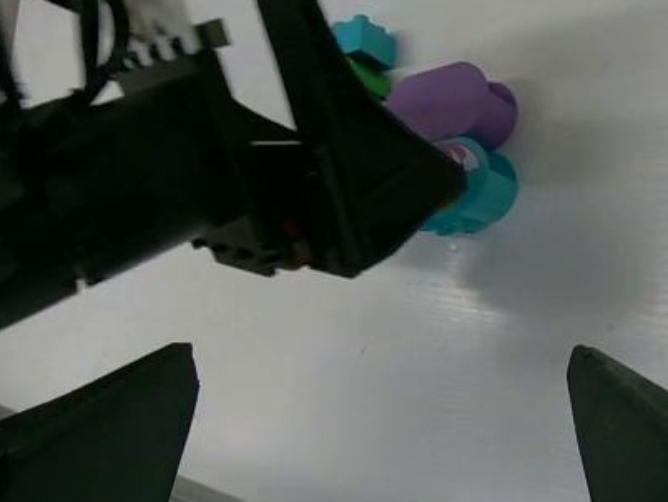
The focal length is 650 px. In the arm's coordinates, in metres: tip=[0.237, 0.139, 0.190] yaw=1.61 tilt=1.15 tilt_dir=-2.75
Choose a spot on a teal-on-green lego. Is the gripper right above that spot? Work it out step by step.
Teal-on-green lego: pixel (363, 40)
Going straight down, the gripper lands at: (640, 373)
Gap right in the picture ≈ -0.132 m
Gap up in the picture ≈ 0.183 m
Picture right, in the arm's axes = (cos(yaw), sin(yaw)) = (cos(1.61), sin(1.61)) = (-0.039, 0.999)
Picture up, in the arm's axes = (-sin(yaw), cos(yaw)) = (-0.999, -0.039)
Move = gap right · picture right + gap up · picture up = -0.132 · (-0.039, 0.999) + 0.183 · (-0.999, -0.039) = (-0.178, -0.139) m
New position = tip + move = (0.237, 0.139) + (-0.178, -0.139) = (0.059, 0.000) m
Length of the move = √((-0.178)² + (-0.139)²) = 0.226 m
Lined up (within 0.02 m)? 0.226 ≥ 0.02, so no
